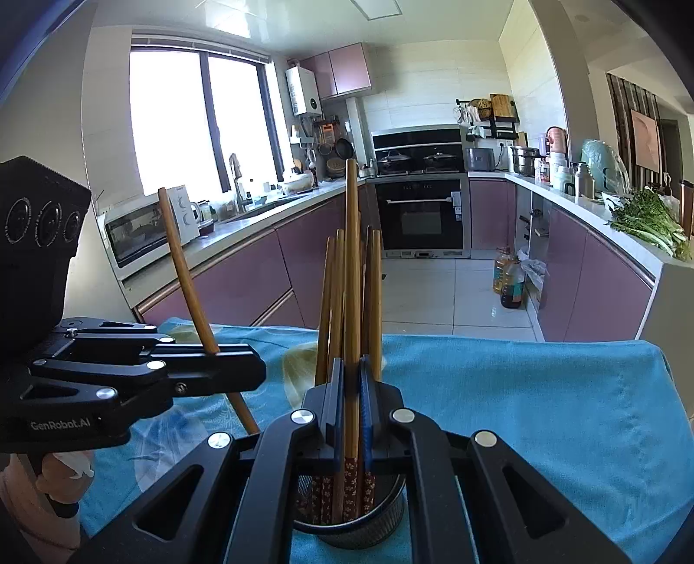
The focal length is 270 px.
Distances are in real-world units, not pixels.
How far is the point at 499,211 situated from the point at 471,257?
51.5 centimetres

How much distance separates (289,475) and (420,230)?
2427 millimetres

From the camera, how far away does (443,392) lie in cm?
25.9

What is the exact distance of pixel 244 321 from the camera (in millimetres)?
991

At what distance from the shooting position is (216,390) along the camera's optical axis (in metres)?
0.095

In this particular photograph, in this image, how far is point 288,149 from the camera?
2075 mm

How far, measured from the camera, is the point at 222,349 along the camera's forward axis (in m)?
0.114

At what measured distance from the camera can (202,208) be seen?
1.324 metres

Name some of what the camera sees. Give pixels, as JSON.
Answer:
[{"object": "black mesh holder", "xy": [369, 521]}]

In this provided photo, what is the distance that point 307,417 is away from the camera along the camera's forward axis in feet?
0.256

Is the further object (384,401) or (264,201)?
(264,201)

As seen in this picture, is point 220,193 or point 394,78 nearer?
point 220,193

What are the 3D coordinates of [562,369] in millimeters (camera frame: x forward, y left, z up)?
(226, -246, -80)

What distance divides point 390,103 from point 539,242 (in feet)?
6.729

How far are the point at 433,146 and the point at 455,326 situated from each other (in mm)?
1710

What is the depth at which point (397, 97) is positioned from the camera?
212.5 cm

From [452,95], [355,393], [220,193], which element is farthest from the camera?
[452,95]

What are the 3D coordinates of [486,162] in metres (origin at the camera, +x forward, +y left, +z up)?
(1.848, -1.185, 1.183)
